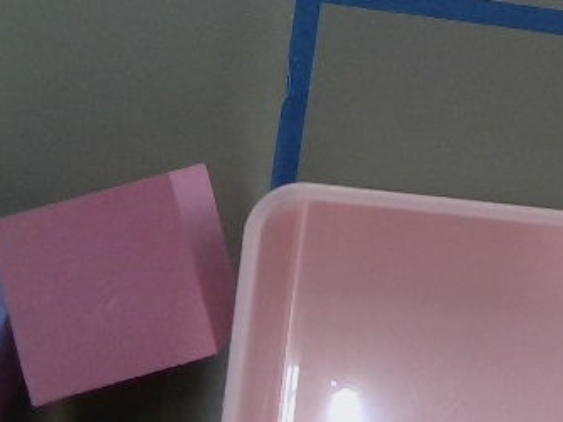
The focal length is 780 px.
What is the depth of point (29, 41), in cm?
30.2
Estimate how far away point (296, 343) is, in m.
0.305
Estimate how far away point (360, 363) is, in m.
0.307
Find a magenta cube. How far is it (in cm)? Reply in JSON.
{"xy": [118, 279], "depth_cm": 24.6}
